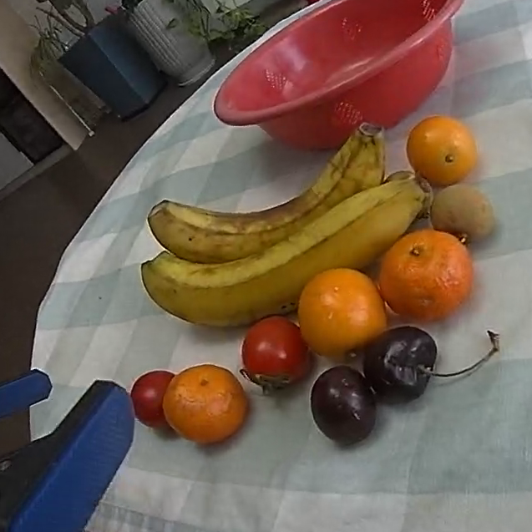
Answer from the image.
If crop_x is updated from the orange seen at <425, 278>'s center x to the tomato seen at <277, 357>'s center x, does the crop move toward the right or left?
left
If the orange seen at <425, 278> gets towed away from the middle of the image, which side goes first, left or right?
right
